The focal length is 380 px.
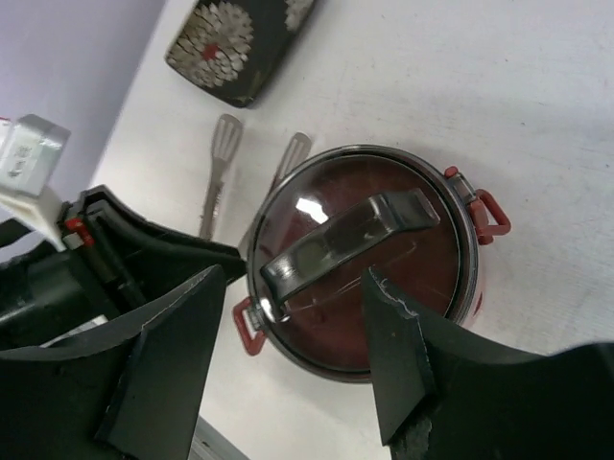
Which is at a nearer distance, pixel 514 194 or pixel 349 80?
pixel 514 194

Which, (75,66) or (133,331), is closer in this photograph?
(133,331)

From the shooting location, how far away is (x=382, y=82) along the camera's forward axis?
0.400 meters

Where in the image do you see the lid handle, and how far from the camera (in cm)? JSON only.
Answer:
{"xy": [345, 235], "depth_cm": 18.9}

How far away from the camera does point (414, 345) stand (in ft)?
0.257

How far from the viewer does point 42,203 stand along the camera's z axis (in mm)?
211

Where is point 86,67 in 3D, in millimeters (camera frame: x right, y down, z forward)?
(-347, -265, 584)

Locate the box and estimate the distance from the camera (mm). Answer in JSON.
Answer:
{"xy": [235, 48], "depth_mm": 498}

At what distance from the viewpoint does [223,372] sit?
16.84 inches

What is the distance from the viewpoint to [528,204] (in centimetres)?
31.7

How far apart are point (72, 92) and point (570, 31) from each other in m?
0.651

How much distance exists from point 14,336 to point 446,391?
26.7 centimetres

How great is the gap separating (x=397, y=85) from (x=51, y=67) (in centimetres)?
50.6

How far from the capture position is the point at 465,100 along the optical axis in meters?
0.356

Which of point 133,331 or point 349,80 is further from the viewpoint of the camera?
point 349,80

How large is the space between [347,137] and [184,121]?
0.256 meters

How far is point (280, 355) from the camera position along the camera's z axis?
1.310ft

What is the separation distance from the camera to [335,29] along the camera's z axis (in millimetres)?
439

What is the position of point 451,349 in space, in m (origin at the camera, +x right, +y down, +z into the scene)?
(0.027, 0.022, 0.071)
